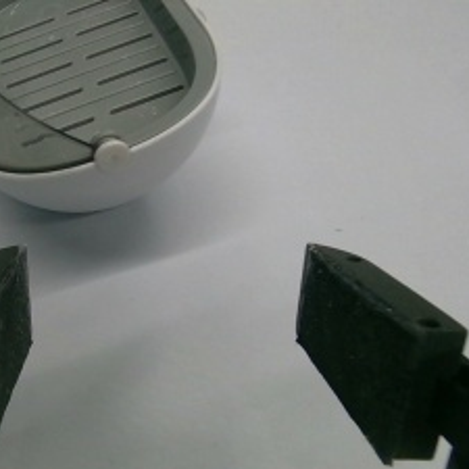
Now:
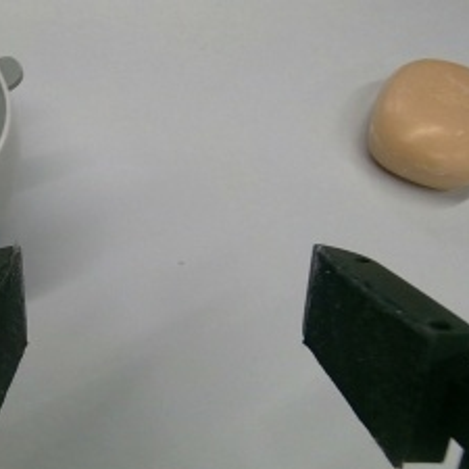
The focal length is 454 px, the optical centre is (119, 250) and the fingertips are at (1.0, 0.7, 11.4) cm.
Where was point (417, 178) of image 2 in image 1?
out of view
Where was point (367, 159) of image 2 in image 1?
out of view
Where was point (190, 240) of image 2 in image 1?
[345, 209]
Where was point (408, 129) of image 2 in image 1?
out of view
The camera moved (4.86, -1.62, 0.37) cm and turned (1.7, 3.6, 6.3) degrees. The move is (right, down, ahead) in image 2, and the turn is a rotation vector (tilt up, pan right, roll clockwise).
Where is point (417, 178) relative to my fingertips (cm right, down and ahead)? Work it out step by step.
In image 1: out of view, so can't triangulate
Depth ≈ 20.5 cm
Right of the camera ≈ 13.6 cm
Down from the camera ≈ -3.3 cm
From the fingertips = (right, down, depth) − fingertips = (13.6, -3.3, 20.5) − (1.0, 0.7, 11.4) = (12.6, -4.0, 9.1) cm
Would closing now pinch that exact spot? no
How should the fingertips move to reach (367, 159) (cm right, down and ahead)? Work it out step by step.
In image 1: out of view, so can't triangulate
Depth ≈ 22.3 cm
Right of the camera = (x − centre x) × depth / focal length = (367 − 119) × 22.3 / 454 = 12.2 cm
Down from the camera = (y − centre y) × depth / focal length = (159 − 250) × 22.3 / 454 = -4.5 cm
From the fingertips = (right, down, depth) − fingertips = (12.2, -4.5, 22.3) − (1.0, 0.7, 11.4) = (11.2, -5.2, 10.9) cm
Would closing now pinch that exact spot? no
